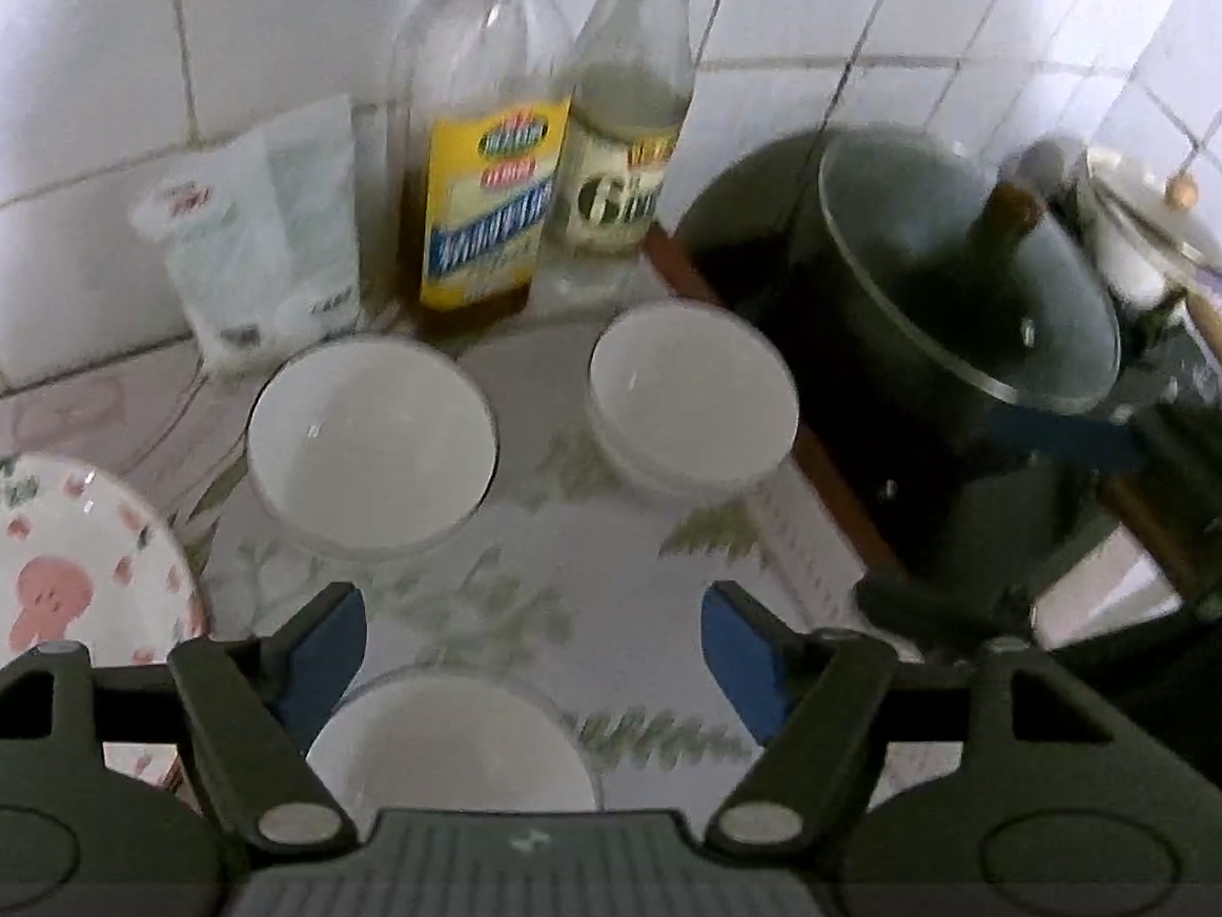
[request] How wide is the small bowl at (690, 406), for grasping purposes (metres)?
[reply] Approximately 0.114 metres.
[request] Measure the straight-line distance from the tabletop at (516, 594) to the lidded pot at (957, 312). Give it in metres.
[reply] Estimated: 0.296 metres.
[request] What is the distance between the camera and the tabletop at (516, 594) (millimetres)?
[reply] The camera is 383 millimetres from the tabletop at (516, 594).
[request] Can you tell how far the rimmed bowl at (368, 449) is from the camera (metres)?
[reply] The rimmed bowl at (368, 449) sits about 0.386 metres away.
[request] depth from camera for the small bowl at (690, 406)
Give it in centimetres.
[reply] That's 41.7 centimetres.
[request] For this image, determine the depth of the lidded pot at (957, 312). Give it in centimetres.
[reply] Its depth is about 40.7 centimetres.
